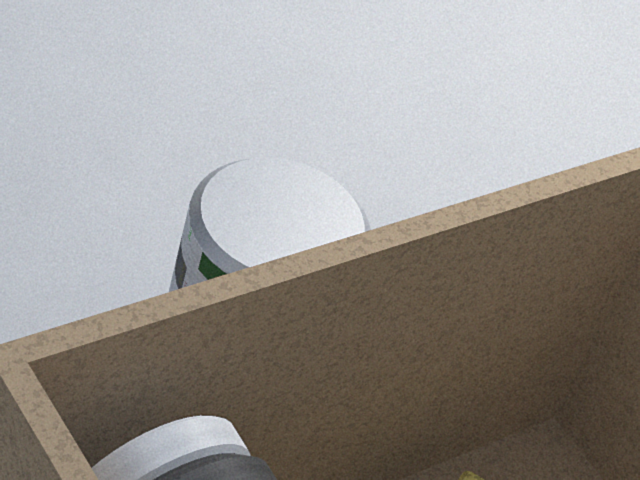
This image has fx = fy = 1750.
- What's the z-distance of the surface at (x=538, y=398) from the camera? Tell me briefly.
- 76.9cm.
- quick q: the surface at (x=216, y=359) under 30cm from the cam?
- No
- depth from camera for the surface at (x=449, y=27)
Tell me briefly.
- About 98.4cm from the camera.
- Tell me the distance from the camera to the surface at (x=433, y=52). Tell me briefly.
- The camera is 96.5cm from the surface at (x=433, y=52).
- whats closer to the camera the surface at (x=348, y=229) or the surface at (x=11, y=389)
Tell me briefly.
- The surface at (x=11, y=389) is closer to the camera.
